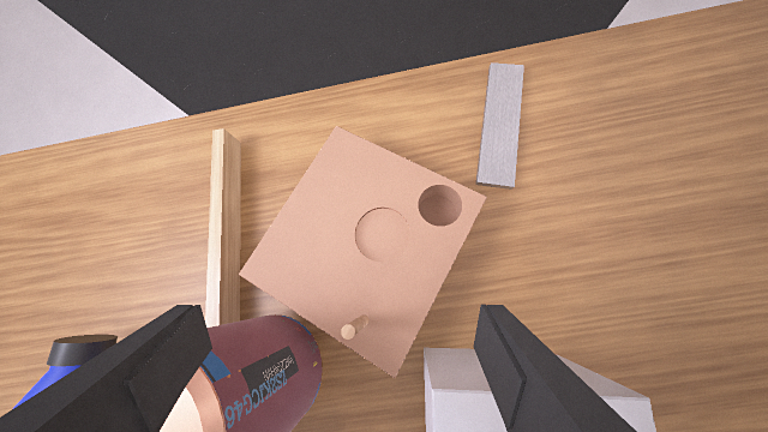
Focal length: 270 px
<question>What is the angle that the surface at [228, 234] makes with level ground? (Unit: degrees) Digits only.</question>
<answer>90</answer>
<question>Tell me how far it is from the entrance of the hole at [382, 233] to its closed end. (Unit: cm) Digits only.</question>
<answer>0.3</answer>
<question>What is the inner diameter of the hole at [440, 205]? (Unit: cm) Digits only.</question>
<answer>2.9</answer>
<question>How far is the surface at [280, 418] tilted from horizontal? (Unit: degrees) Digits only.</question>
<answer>90</answer>
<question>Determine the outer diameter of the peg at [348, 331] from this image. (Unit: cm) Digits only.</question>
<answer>0.7</answer>
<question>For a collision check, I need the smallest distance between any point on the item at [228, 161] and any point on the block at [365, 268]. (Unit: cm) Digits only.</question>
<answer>1.8</answer>
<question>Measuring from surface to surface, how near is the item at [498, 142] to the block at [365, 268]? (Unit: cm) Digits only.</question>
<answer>1.8</answer>
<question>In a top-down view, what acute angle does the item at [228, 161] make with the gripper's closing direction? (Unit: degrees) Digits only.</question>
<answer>82</answer>
